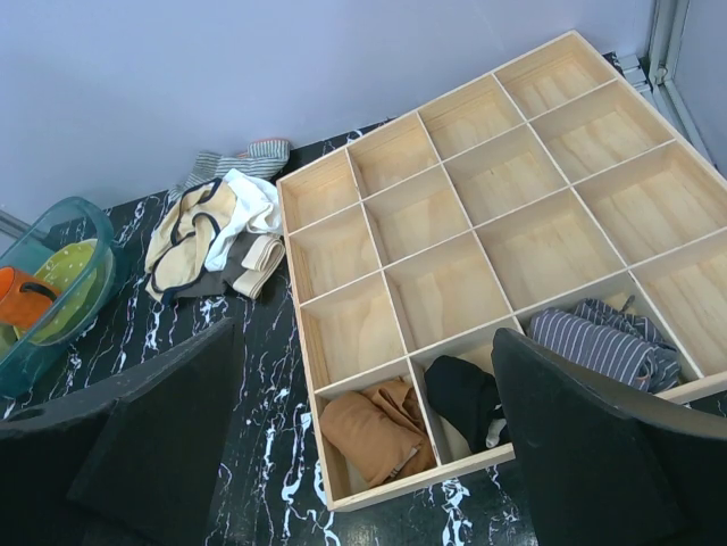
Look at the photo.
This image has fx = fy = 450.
Measured from the fingertips, the striped grey cloth at (619, 346) is 30 cm away.
Measured from the fingertips, the wooden box at (534, 190) is 44 cm away.
